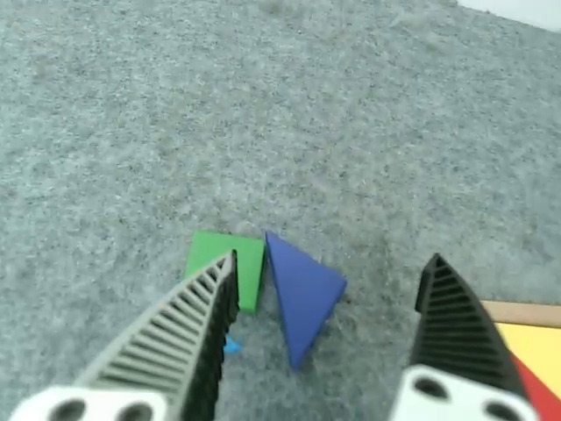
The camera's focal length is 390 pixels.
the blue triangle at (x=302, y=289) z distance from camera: 19 centimetres
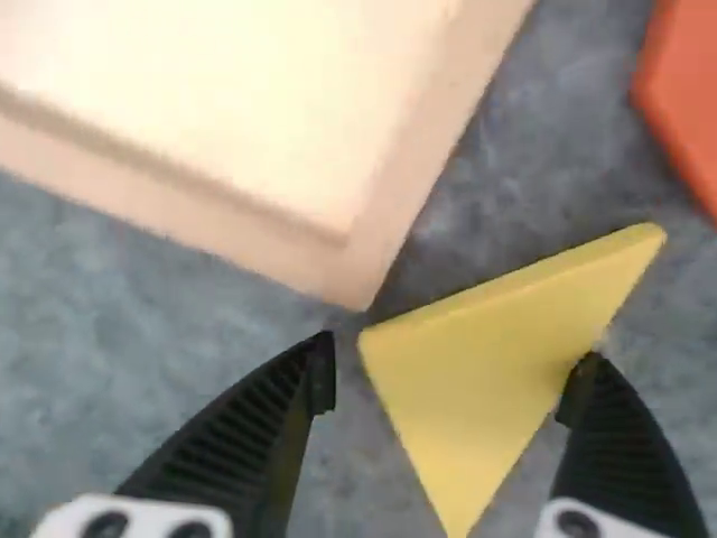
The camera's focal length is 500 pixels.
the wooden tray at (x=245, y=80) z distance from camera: 10 centimetres
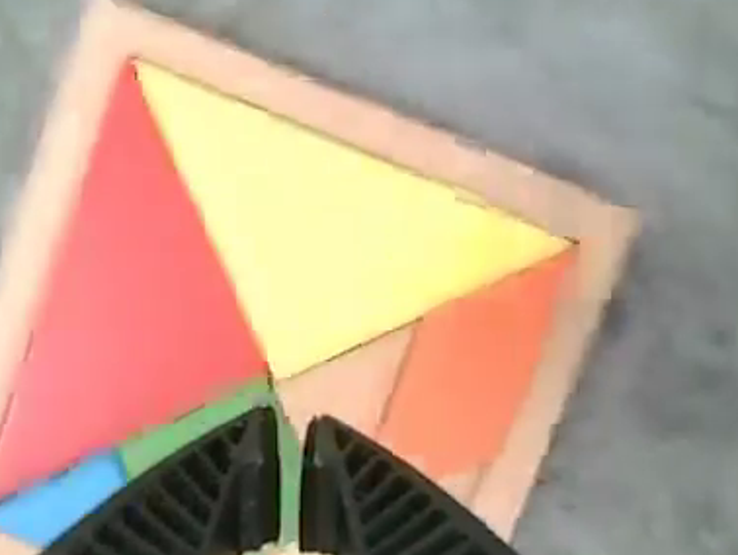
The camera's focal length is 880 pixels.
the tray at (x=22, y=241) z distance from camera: 18 centimetres
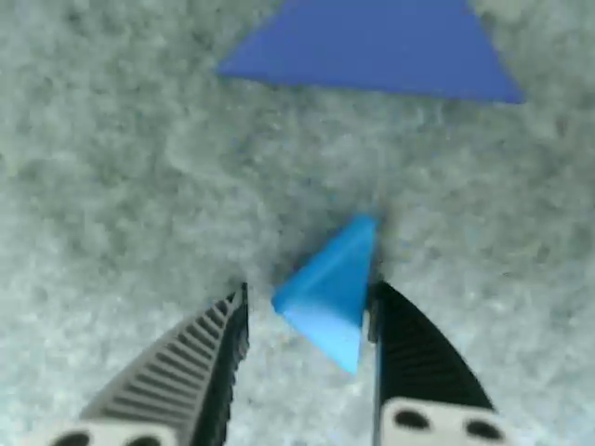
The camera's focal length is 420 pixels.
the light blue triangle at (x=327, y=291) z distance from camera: 11 centimetres
